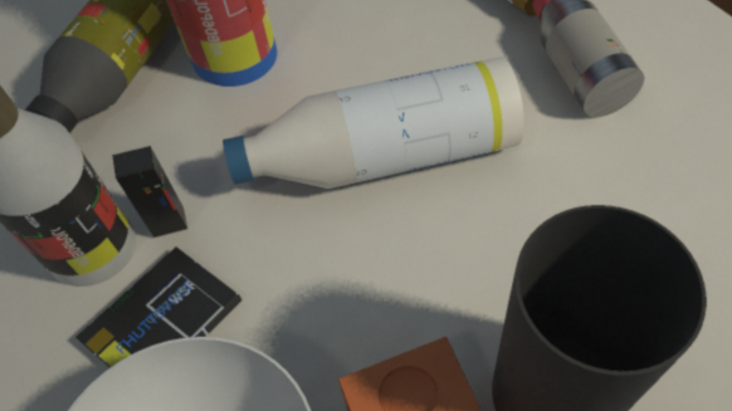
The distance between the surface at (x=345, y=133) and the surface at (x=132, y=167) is 126 mm.
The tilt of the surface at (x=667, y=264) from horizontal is 89 degrees.
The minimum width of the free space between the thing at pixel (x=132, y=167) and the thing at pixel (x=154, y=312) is 16 mm.
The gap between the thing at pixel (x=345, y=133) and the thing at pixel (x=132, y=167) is 38 mm.
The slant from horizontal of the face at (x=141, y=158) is 0 degrees.
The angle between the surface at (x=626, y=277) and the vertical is 1 degree.
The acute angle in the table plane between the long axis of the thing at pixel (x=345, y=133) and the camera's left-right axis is 13 degrees.
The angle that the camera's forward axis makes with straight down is 34 degrees.
